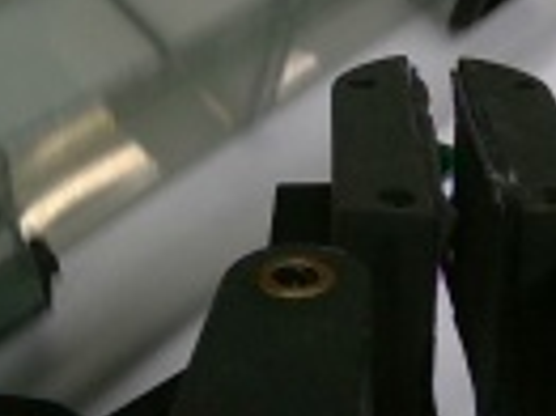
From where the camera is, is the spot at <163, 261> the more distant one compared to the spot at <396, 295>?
yep
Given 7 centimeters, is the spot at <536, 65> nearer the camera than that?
nope
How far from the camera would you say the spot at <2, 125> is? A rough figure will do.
15 centimeters
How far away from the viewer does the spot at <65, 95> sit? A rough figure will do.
16 centimeters
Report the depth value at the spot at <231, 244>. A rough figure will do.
15 centimeters
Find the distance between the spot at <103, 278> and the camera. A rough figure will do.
15 centimeters
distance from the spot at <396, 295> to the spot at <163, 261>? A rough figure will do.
7 centimeters
